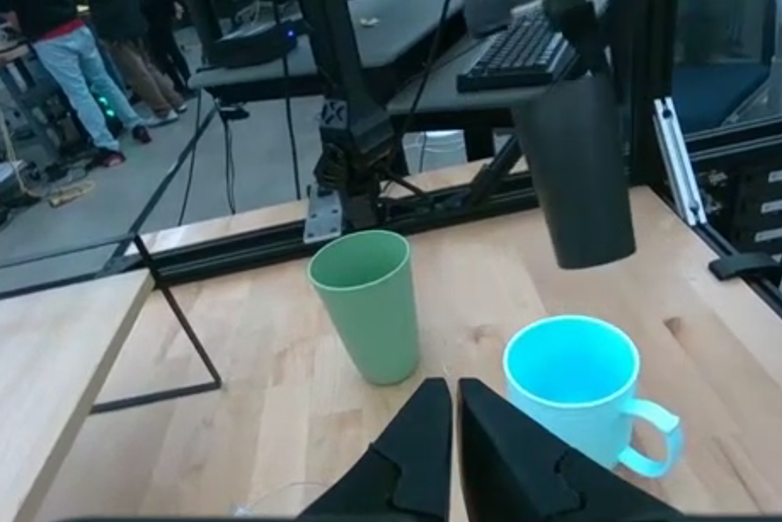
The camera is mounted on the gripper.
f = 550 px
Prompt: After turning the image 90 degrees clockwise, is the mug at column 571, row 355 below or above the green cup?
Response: below

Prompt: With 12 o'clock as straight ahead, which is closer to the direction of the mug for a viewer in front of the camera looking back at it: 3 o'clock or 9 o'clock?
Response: 9 o'clock

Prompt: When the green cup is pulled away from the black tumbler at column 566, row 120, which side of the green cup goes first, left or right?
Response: left

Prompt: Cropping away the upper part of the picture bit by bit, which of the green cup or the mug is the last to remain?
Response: the mug

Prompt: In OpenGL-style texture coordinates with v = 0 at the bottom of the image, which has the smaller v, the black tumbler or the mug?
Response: the mug

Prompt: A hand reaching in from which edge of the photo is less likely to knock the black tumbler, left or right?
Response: left

